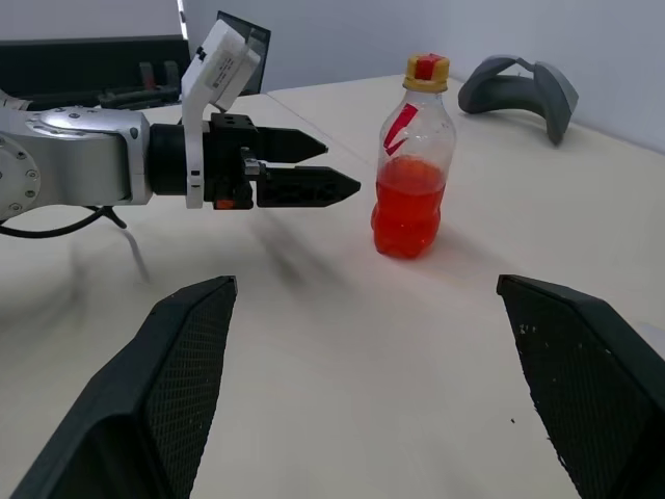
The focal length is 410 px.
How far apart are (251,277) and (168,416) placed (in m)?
0.273

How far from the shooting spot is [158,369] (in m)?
0.062

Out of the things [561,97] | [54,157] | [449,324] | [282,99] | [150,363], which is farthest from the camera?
[282,99]

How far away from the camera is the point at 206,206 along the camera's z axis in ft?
1.361

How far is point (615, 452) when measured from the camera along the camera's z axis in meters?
0.064

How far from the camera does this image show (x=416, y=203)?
322 mm

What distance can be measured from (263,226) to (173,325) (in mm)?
326

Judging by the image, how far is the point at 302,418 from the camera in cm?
23.6

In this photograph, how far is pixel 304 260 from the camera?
1.161 feet

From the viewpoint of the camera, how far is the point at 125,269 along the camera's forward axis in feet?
1.103

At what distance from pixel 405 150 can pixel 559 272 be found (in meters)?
0.175

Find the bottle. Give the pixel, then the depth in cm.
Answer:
(413, 176), 31.0 cm

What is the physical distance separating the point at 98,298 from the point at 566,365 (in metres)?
0.322

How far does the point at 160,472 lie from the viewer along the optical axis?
6.2 centimetres

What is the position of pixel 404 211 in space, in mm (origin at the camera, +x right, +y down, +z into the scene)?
(61, -32, 328)

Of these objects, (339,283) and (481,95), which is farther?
(481,95)

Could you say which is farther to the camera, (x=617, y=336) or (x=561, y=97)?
(x=561, y=97)

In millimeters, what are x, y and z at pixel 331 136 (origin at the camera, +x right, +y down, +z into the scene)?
(5, -163, 580)
